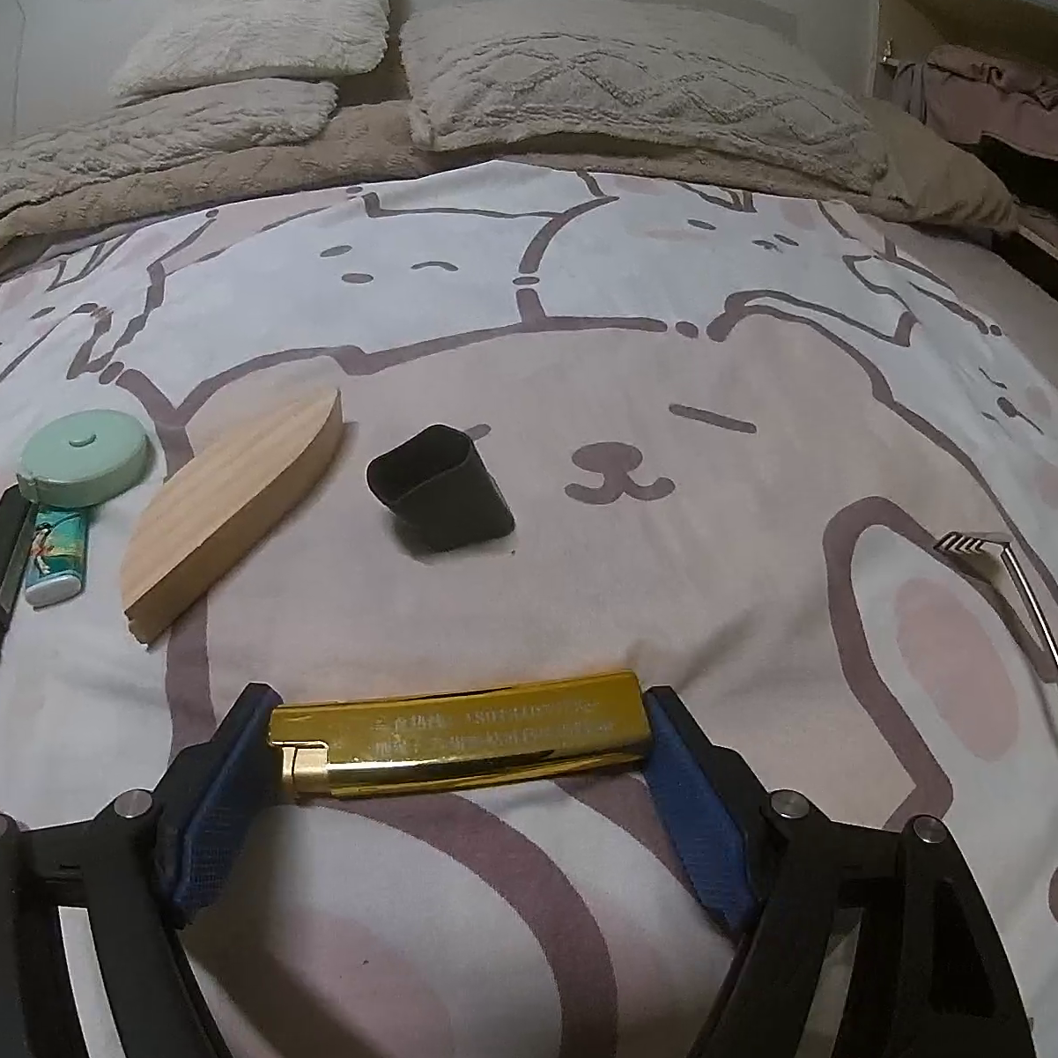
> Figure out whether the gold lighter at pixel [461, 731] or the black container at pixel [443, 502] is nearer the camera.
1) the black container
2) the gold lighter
2) the gold lighter
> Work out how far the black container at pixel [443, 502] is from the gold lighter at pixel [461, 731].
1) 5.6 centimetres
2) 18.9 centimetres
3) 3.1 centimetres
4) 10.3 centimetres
1) 5.6 centimetres
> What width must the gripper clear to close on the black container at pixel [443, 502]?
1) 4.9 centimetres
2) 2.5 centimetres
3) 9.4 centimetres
2) 2.5 centimetres
